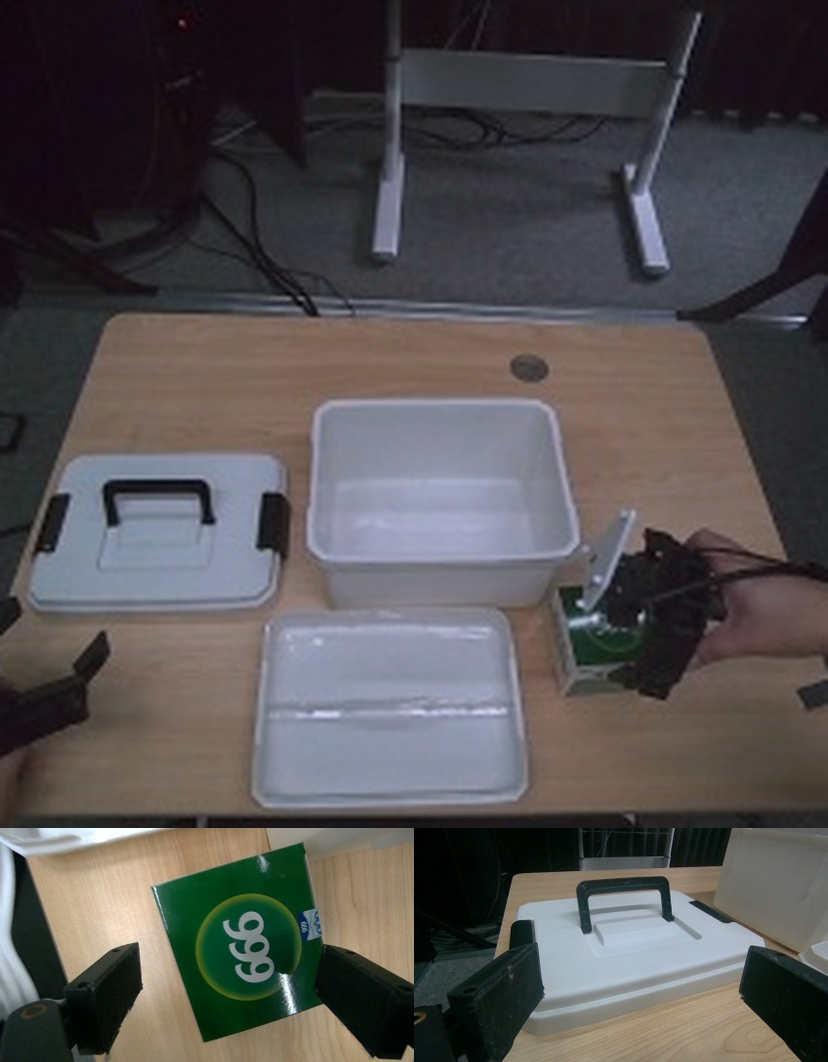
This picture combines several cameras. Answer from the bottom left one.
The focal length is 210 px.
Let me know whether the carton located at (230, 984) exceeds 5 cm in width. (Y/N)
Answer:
Y
